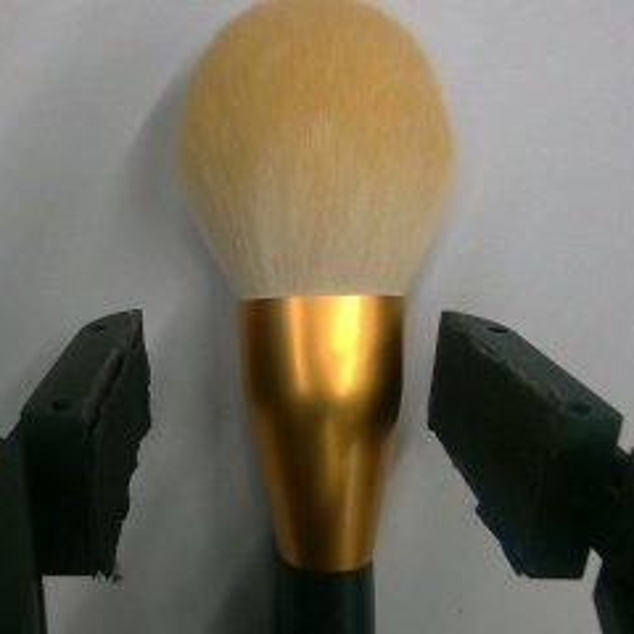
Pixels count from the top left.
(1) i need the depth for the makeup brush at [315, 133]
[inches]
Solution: Depth: 3.3 in.
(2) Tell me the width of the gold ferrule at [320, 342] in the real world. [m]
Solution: About 0.023 m across.
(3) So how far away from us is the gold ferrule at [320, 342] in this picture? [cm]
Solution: The gold ferrule at [320, 342] sits about 9.2 cm away.
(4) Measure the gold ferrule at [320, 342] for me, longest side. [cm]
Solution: Probably 4.5 cm.
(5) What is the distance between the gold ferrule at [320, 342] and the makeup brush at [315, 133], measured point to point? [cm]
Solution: Roughly 3.2 cm.
